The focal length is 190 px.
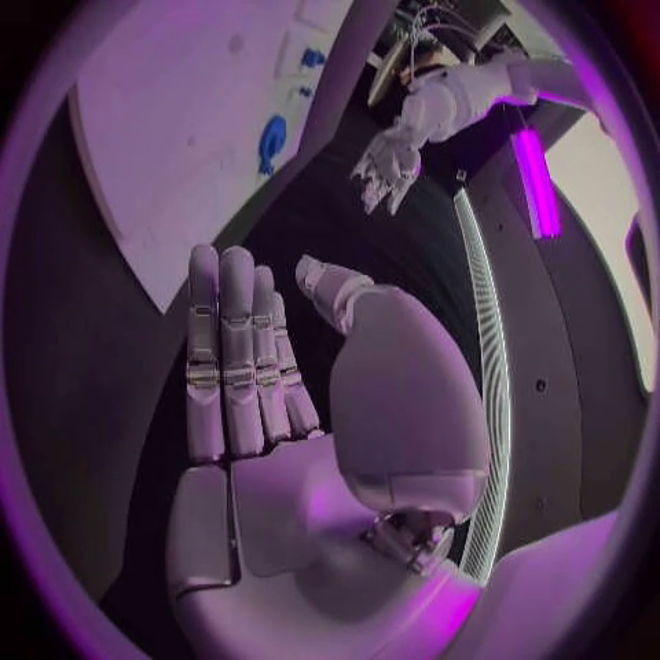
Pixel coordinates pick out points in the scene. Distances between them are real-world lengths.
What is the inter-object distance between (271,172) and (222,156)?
123mm

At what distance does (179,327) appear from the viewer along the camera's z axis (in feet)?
0.743

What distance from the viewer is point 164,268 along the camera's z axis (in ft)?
0.470

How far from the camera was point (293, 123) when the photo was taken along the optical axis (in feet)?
0.739

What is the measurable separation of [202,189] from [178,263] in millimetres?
71

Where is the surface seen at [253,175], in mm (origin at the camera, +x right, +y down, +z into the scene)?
(-103, -179, 222)

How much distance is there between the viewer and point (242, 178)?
20.0 centimetres

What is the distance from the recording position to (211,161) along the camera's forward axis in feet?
0.429

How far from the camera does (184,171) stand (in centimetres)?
10.8

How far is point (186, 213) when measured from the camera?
139 mm

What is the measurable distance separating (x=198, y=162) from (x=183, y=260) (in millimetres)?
92

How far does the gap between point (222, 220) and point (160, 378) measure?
0.210 meters

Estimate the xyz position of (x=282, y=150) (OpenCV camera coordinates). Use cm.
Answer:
(-7.2, -24.3, 25.4)

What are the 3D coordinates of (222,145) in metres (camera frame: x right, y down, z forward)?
(-0.102, -0.146, 0.131)

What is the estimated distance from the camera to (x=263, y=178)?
25.5cm

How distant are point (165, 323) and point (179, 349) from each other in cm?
7.3

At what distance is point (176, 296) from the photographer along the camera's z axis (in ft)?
0.616
